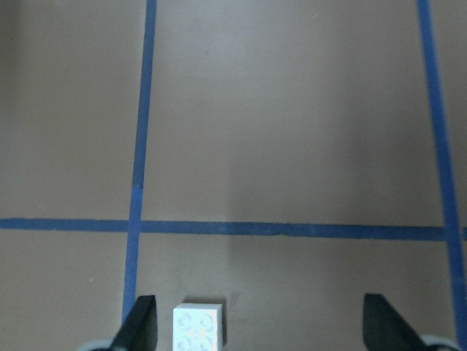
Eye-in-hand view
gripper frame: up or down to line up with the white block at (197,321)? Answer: Down
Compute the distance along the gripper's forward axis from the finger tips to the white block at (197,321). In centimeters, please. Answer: 6.7 cm
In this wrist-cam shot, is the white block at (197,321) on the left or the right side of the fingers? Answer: Left
